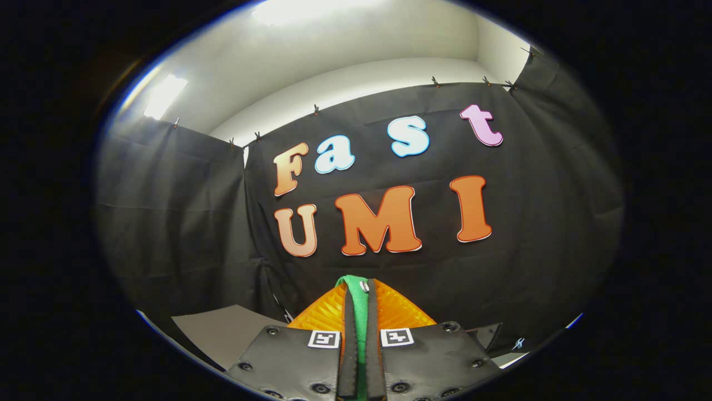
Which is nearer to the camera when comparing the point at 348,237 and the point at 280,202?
the point at 348,237

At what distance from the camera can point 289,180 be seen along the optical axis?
3.245ft

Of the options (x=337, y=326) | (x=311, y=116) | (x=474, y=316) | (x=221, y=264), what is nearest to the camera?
(x=337, y=326)

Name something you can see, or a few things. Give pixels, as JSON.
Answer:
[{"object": "booth wall", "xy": [167, 223]}, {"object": "ceiling", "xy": [345, 50]}]

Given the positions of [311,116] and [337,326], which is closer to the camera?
[337,326]

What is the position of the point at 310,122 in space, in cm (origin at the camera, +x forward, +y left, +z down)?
(103.5, 33.6, -61.6)

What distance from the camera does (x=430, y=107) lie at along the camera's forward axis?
80.3 cm

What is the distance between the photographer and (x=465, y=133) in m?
0.72

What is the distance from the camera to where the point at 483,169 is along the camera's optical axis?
67.6 centimetres

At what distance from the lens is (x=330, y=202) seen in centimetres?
88.2

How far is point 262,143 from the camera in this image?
3.764ft

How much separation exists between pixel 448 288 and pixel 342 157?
89.9 centimetres

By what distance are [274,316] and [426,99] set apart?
1848mm

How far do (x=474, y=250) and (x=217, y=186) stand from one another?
148.3cm

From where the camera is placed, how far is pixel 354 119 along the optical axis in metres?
0.93

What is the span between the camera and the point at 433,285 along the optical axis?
665 millimetres

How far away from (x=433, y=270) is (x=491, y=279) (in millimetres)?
309

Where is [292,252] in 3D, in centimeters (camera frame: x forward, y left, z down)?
(91.8, 38.4, 30.9)
